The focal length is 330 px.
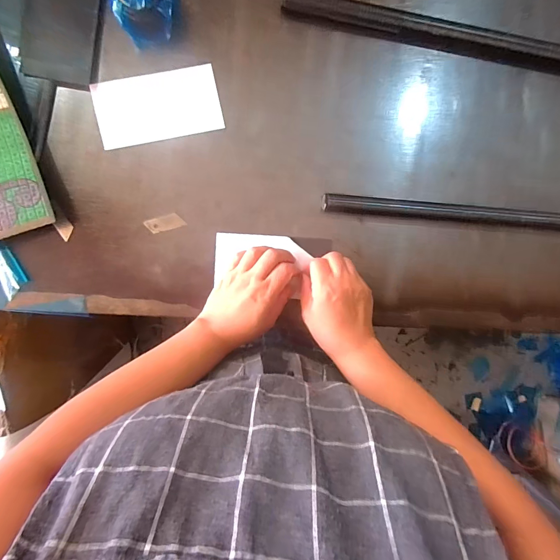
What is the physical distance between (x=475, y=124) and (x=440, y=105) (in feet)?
0.186

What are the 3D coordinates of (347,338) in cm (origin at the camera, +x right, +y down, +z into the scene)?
(7.5, 6.3, 37.9)

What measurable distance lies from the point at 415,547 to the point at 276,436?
84 mm

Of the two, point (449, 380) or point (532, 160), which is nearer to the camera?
point (532, 160)

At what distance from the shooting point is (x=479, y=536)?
182mm

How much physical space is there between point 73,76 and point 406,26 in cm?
42.0

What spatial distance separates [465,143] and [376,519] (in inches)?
17.72

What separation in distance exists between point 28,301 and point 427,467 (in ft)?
1.467

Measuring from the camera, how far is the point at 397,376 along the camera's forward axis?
365mm

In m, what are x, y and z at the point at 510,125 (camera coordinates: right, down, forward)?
(0.311, -0.209, 0.437)

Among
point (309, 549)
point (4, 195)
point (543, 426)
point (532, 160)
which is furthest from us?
point (543, 426)

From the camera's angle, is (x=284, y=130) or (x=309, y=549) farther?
(x=284, y=130)

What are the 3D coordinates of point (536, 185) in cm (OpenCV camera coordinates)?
(35.4, -13.2, 45.4)

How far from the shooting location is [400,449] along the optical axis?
21.3 cm

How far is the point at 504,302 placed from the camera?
46.9 centimetres

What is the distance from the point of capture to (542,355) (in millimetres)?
1314

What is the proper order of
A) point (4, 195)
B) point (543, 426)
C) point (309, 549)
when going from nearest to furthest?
point (309, 549) < point (4, 195) < point (543, 426)

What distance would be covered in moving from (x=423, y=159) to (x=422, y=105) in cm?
7.0

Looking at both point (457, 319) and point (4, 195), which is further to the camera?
point (457, 319)

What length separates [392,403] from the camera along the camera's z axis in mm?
358

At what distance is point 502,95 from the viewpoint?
1.406 feet

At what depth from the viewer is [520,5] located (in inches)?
16.46

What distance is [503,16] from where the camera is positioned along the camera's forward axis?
42.0 centimetres
